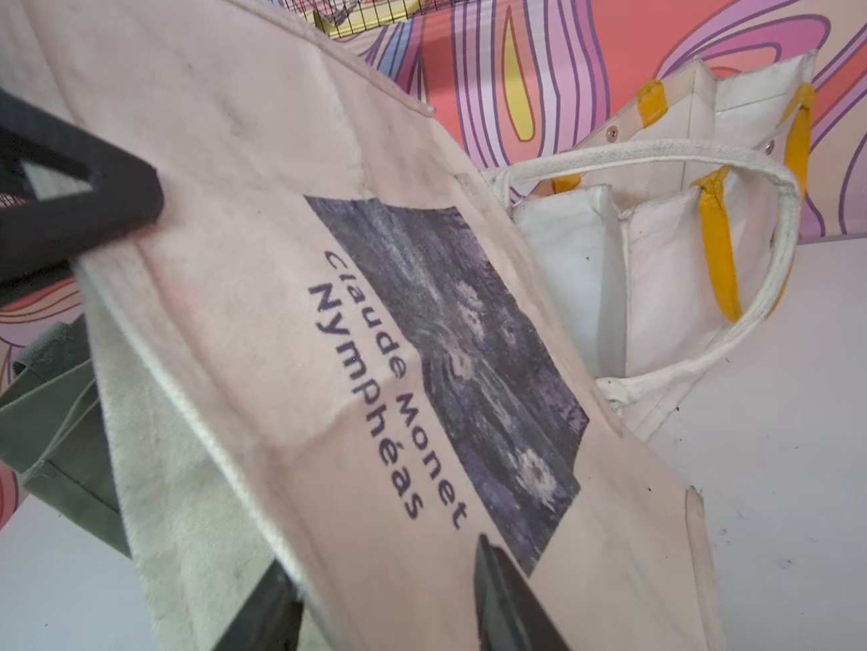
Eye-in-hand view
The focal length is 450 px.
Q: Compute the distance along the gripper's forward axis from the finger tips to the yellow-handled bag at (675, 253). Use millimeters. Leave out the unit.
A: 285
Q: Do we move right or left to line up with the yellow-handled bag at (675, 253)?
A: right
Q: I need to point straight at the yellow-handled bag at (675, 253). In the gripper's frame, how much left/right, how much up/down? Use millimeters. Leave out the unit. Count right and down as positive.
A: (225, 29)
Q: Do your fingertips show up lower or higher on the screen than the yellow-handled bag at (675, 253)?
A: lower
